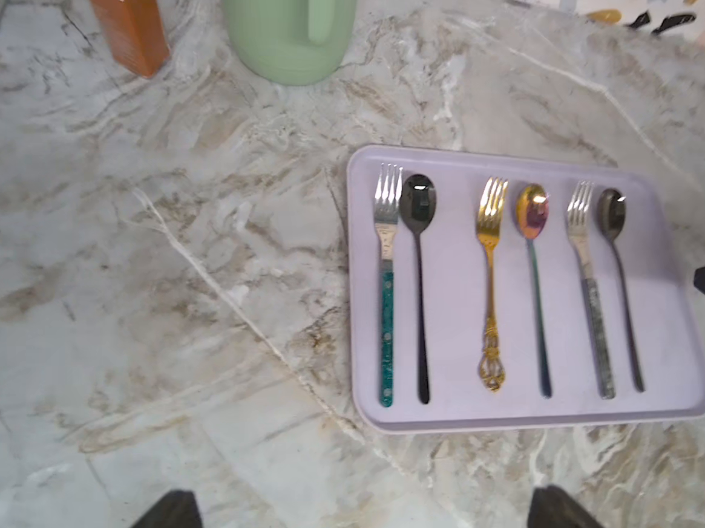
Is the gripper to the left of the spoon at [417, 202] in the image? Yep.
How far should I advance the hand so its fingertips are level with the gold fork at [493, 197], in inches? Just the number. 13.8
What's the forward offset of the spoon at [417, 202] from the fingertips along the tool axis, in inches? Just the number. 12.6
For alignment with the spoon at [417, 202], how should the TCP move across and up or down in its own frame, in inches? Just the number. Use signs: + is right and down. 1.9, 1.2
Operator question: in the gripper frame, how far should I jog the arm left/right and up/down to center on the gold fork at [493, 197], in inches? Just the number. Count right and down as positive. 5.2, 1.4
